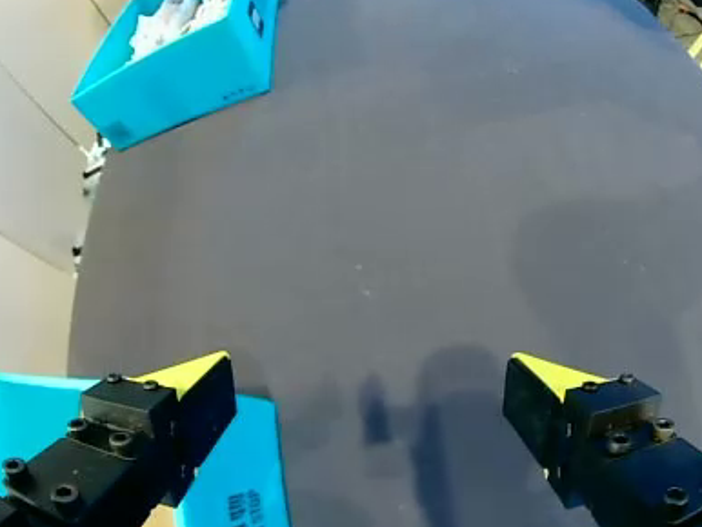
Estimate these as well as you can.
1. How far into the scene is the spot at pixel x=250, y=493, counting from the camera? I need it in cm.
Estimated at 25.4 centimetres.
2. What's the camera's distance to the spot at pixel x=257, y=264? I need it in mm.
Somewhere near 399 millimetres.
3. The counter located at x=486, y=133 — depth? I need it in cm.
The camera is 38.3 centimetres from the counter located at x=486, y=133.
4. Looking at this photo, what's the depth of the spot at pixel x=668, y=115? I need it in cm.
About 32.4 centimetres from the camera.
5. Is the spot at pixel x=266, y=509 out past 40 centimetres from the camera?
no
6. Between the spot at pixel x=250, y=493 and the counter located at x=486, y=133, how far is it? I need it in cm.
That's roughly 41.3 centimetres.
